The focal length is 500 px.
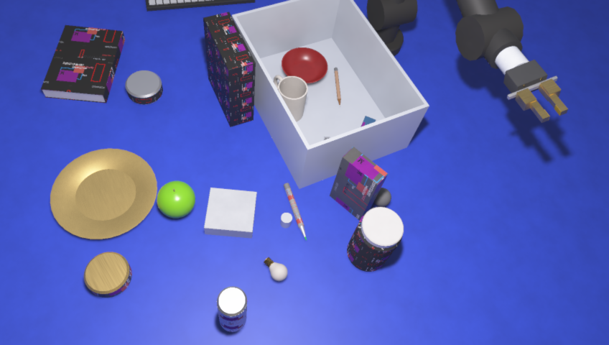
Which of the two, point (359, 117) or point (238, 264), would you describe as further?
point (359, 117)

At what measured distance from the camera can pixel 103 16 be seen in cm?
133.6

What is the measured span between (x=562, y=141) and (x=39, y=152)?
128.6 cm

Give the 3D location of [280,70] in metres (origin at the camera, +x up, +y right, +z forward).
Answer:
(0.270, -0.063, 1.307)

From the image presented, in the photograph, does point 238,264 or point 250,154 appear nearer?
point 238,264

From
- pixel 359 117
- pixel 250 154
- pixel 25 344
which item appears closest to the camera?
pixel 25 344

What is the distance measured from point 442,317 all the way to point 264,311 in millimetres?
370

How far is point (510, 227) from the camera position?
1.15 metres

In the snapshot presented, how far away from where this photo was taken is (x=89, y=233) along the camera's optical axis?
1019mm

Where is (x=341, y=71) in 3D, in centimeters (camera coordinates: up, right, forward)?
(27.1, 9.9, 132.8)

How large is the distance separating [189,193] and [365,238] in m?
0.38

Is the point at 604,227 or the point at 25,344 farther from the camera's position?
the point at 604,227

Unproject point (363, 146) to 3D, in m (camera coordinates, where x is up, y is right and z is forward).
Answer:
(0.058, 0.130, 1.105)

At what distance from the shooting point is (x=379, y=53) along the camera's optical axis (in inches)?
46.65

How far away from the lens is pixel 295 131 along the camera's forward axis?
1.03 metres

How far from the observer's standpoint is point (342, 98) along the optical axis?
4.208 ft

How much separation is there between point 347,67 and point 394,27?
158 millimetres

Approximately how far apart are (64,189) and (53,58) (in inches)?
14.14

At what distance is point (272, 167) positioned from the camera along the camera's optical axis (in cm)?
116.1

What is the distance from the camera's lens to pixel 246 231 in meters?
1.04

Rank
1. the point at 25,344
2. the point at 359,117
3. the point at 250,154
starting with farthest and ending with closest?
the point at 359,117, the point at 250,154, the point at 25,344

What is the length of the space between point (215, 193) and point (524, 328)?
2.334 ft

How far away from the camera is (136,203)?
1.07m
